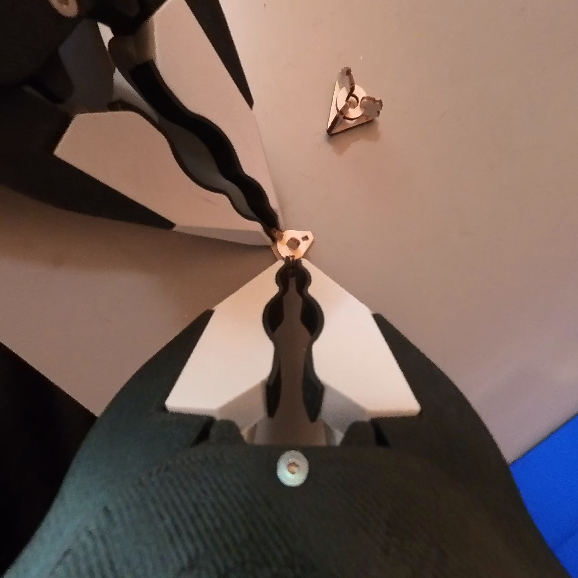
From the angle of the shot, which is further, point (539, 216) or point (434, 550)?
point (539, 216)

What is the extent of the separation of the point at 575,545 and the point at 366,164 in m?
0.251

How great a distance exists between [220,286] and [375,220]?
10.8 cm

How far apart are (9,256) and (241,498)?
0.656 ft

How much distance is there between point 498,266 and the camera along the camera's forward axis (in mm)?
179

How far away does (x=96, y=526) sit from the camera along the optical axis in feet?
0.145

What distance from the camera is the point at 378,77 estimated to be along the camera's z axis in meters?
0.154

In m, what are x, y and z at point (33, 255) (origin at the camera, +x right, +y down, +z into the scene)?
(-0.150, -0.020, 0.161)

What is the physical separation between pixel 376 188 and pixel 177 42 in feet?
0.401

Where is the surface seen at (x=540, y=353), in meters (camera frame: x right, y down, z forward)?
(0.185, 0.047, 0.192)

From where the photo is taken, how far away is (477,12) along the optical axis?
15.0 centimetres

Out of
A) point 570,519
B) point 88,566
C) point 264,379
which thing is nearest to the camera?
point 88,566

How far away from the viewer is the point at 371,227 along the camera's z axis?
0.556 ft

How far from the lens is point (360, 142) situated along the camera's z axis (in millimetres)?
160

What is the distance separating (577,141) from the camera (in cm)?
16.6

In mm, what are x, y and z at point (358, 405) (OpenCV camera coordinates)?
(17, 28, 65)

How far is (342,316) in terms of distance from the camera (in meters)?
0.092

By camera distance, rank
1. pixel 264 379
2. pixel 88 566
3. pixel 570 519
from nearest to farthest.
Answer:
pixel 88 566 → pixel 264 379 → pixel 570 519

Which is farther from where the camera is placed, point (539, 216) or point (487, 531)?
point (539, 216)

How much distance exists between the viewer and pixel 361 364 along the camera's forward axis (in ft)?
0.247

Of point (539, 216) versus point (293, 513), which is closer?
point (293, 513)

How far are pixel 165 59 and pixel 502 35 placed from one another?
0.641 ft

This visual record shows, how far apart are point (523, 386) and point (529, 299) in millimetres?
66
